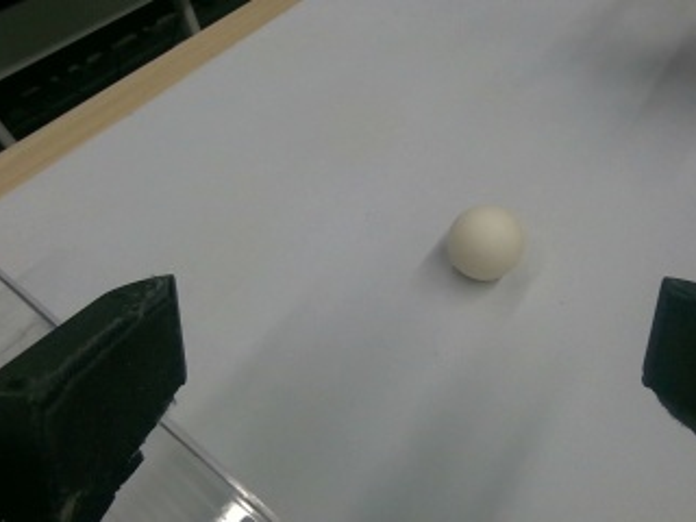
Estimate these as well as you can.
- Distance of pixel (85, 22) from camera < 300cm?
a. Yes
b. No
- a.
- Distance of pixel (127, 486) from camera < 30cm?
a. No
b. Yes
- b.
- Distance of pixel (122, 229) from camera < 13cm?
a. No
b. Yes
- a.
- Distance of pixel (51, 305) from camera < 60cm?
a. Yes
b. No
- a.
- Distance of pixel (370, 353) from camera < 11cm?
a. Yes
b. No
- b.
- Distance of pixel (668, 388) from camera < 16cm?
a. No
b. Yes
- b.
